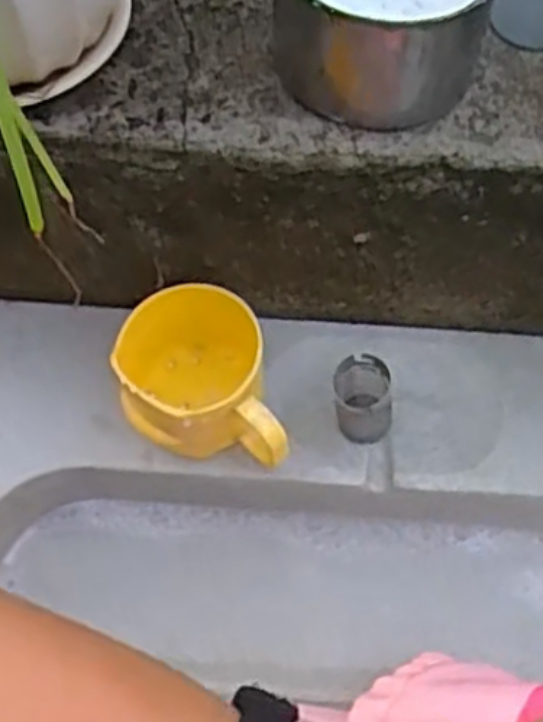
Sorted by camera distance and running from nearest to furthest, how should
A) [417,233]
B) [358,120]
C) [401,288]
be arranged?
[358,120], [417,233], [401,288]

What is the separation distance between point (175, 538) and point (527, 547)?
204 mm

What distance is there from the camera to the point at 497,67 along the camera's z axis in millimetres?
441

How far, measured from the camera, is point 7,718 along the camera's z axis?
0.28m

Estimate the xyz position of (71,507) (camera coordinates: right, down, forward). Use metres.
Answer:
(-0.111, 0.081, 0.547)

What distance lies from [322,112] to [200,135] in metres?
0.06

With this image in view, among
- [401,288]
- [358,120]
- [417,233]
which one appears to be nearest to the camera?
[358,120]

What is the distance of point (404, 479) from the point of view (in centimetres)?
51.4

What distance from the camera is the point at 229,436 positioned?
497mm

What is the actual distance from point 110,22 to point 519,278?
0.25 m

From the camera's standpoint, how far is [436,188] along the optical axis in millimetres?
436

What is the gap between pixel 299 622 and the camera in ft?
1.81

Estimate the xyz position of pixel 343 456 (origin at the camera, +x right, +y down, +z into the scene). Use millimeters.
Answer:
(40, 52, 522)

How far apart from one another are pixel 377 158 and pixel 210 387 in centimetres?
17.4

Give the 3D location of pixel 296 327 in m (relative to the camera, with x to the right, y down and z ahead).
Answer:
(0.015, -0.020, 0.550)

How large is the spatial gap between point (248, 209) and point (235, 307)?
0.06 meters

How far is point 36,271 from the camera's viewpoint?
53.6 centimetres

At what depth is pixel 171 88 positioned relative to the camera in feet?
1.41

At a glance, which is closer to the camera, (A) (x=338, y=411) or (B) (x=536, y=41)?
(B) (x=536, y=41)

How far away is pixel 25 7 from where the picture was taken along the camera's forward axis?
1.240 ft

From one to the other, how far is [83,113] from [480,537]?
12.86 inches

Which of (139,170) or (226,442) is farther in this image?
(226,442)

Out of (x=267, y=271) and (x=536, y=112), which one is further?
(x=267, y=271)
